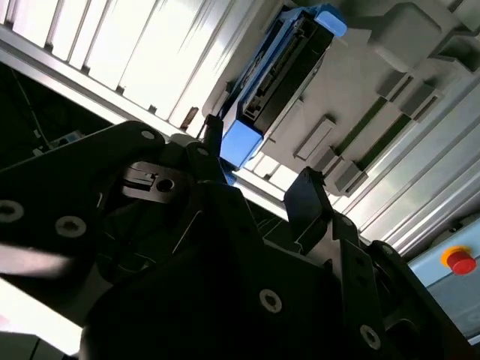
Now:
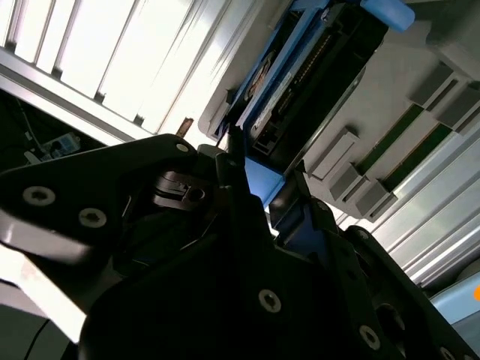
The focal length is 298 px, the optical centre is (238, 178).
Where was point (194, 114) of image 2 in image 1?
[199, 103]
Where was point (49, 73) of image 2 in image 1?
[78, 69]
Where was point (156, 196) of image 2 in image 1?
moved
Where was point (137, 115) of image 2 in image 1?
[151, 105]
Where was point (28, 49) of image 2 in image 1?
[63, 48]
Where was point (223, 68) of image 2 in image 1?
[223, 64]
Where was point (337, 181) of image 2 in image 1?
[318, 161]
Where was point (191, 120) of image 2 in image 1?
[197, 108]
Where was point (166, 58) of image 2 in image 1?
[177, 56]
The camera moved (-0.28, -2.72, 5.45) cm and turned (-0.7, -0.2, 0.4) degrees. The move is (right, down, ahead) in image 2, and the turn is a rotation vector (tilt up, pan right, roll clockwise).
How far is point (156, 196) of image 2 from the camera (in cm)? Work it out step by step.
Same point in image 1: it moved, so can't triangulate
Estimated depth ≈ 10.4 cm
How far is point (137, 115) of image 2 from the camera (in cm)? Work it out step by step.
Same point in image 1: (151, 105)
Lens distortion: small
With the camera's turn undone = (151, 105) rotated by (0.7, 0.2, -0.4) degrees = (151, 102)
Shift in x = 151 - 137 = 14 px
Pixels from centre = 151 - 238 = -87 px
Depth = (focal length * move right - pixels from centre * move ahead) / shift = (298 * (-0.28) - (-87) * 5.45) / 14 = (-83.44 - (-474.15)) / 14 = 390.71 / 14 = 27.9 cm
